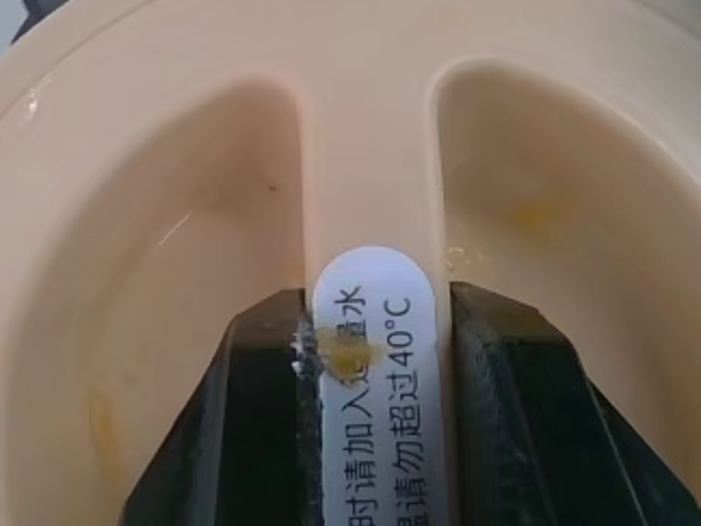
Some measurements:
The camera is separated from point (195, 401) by 0.076 m.
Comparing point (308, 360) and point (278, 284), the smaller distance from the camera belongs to point (308, 360).
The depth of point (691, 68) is 0.108 m.
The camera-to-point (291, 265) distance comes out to 0.110 m.
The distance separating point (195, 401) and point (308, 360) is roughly 0.011 m.
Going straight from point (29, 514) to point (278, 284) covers 0.041 m.
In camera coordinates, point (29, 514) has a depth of 0.095 m.
